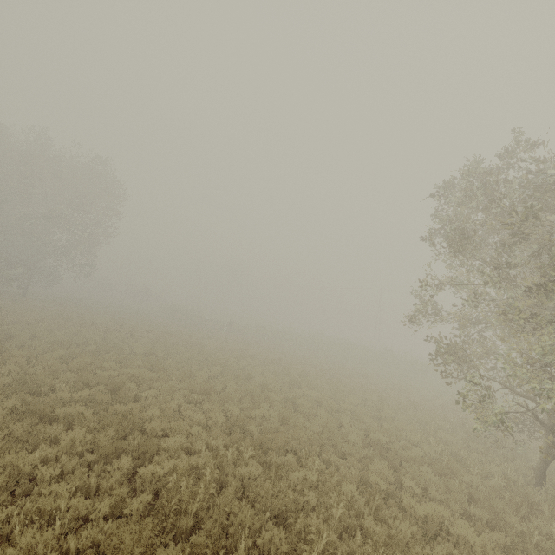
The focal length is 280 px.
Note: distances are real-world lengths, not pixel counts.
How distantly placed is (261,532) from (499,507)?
6266mm

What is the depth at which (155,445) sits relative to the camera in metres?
6.86

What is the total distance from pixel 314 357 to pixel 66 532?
23480 millimetres

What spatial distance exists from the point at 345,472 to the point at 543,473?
21.6 ft

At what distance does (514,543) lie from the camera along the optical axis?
6238 millimetres

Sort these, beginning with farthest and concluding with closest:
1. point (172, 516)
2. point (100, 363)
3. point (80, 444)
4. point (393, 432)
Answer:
point (100, 363) → point (393, 432) → point (80, 444) → point (172, 516)

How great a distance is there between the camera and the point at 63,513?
4.50 meters

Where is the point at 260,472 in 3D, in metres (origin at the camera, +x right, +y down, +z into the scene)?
(-0.42, 4.80, 6.84)

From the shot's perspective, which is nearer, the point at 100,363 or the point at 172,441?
the point at 172,441

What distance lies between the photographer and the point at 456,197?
10.7 metres

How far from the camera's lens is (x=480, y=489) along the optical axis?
841 cm

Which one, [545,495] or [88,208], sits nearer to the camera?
[545,495]

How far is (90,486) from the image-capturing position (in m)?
5.68

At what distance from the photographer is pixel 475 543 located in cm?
577

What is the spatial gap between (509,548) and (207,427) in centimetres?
808

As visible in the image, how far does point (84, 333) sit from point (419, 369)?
98.4 feet

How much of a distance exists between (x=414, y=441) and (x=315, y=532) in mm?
7569

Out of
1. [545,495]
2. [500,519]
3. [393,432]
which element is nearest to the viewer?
[500,519]

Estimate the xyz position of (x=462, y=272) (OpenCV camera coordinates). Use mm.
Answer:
(6953, -179, 10422)

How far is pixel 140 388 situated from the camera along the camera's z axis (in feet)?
35.9

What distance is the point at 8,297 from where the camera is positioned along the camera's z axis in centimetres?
2652

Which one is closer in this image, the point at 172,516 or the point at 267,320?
the point at 172,516
